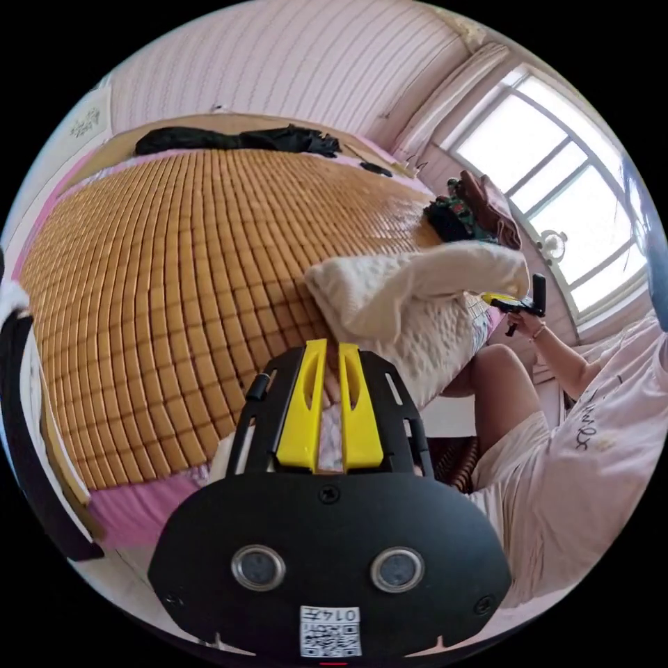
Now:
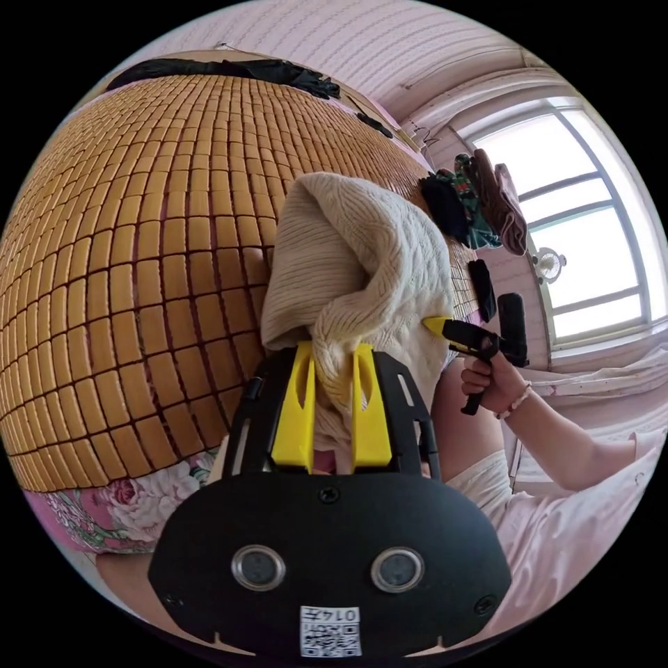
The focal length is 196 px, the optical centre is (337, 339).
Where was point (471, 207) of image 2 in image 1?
[469, 223]
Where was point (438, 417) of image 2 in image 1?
[478, 388]
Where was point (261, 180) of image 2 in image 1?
[340, 248]
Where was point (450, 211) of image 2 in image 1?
[454, 230]
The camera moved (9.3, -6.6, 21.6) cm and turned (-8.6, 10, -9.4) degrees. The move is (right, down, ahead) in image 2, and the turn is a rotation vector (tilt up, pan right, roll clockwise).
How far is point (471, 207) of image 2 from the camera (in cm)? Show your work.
In image 1: (469, 223)
Lens distortion: too large to triangulate
Estimated depth ≈ 62.4 cm
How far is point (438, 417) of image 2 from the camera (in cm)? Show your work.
In image 1: (478, 388)
Lens distortion: too large to triangulate
Estimated depth ≈ 49.4 cm
